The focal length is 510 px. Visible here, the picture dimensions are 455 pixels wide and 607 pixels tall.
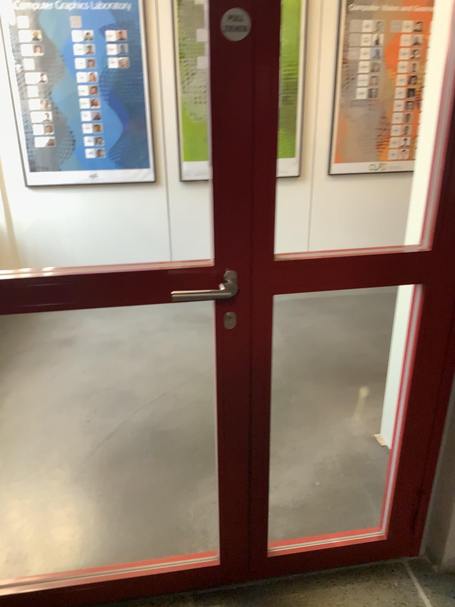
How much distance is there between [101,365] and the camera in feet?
9.77

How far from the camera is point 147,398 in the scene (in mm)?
2662

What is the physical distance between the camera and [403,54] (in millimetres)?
3682

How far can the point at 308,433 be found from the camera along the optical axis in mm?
2369

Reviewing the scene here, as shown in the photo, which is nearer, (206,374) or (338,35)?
(206,374)

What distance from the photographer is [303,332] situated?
11.0ft

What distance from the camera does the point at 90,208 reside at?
3773 millimetres

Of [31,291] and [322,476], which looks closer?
[31,291]

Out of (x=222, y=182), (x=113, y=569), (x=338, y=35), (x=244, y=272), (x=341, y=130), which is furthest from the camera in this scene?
(x=341, y=130)

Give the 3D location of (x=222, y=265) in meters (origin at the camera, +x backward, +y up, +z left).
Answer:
(-1.23, 0.09, 0.01)

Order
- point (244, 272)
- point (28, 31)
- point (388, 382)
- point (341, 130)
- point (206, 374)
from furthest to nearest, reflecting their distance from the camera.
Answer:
1. point (341, 130)
2. point (28, 31)
3. point (206, 374)
4. point (388, 382)
5. point (244, 272)

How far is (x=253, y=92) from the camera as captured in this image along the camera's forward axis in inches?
42.9

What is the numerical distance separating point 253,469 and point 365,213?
3058 mm

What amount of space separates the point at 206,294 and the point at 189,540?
3.44 feet

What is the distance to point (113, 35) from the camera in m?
3.32

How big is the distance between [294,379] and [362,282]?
1.58 meters

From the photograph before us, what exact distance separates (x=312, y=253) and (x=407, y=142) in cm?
308

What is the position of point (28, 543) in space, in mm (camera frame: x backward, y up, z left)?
(-1831, -871, 722)

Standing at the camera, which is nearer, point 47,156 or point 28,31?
point 28,31

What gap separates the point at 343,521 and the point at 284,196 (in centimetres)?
268

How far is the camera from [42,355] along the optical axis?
3.10 meters

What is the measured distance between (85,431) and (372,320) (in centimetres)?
208

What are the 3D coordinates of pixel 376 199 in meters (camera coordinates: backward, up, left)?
(-4.10, 0.83, -1.20)
